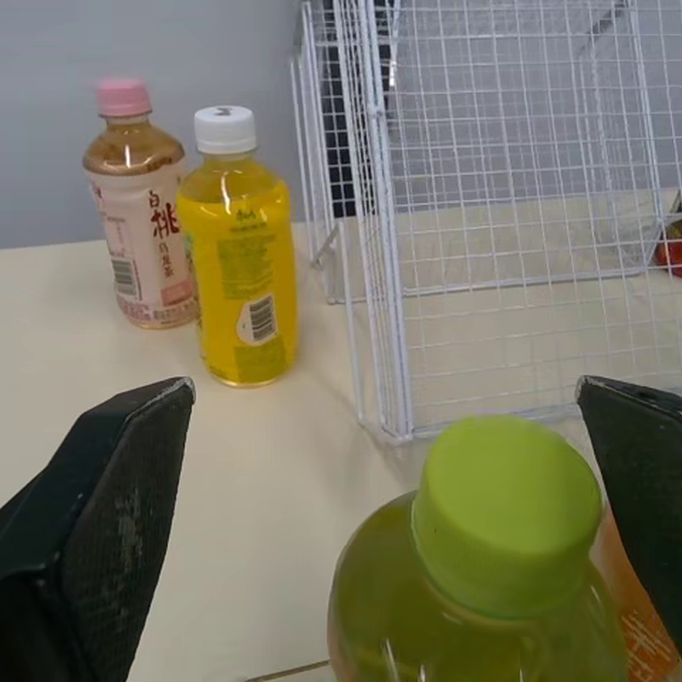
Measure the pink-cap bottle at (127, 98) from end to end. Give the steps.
True span ≈ 2.8 cm
Edge pixels: (97, 98), (148, 98)
Apparent span = 148 − 97 = 51 px
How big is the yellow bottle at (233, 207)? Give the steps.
True span ≈ 15.7 cm
Edge pixels: (225, 107), (248, 385)
Apparent span = √((248 − 225)² + (385 − 107)²) = 279 px
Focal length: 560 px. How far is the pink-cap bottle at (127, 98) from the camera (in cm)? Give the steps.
Distance from the camera = focal length × true span / apparent span = 560 × 2.8 / 51 = 30.7 cm
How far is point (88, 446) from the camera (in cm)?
6.7
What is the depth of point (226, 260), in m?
0.293
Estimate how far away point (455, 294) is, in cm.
43.7
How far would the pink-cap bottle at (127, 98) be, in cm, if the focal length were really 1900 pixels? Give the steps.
Distance from the camera = focal length × true span / apparent span = 1900 × 2.8 / 51 = 104.3 cm
